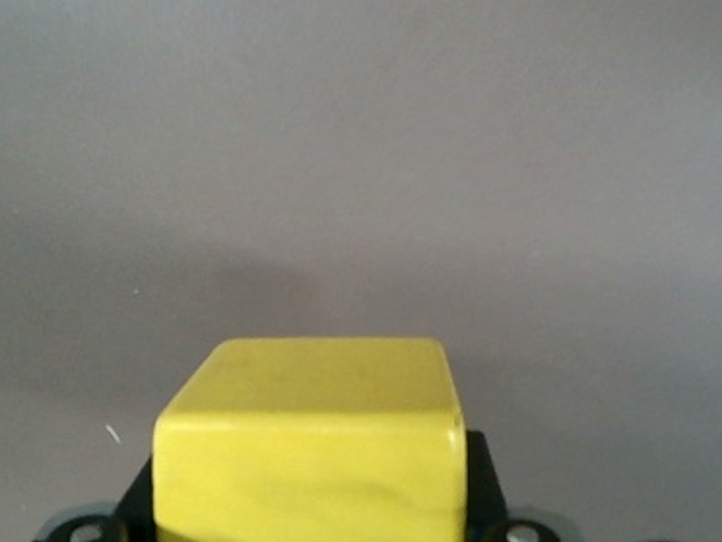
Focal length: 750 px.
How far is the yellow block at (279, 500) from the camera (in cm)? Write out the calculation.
Physical size: about 4.9 cm
Opposite edges: (156, 500), (462, 500)
Size in pixels = 462 - 156 = 306 px
Distance = focal length * physical size / size in pixels = 750 * 4.9 / 306 = 12.0 cm
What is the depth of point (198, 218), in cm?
22.0
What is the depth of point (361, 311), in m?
0.22
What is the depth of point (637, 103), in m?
0.21
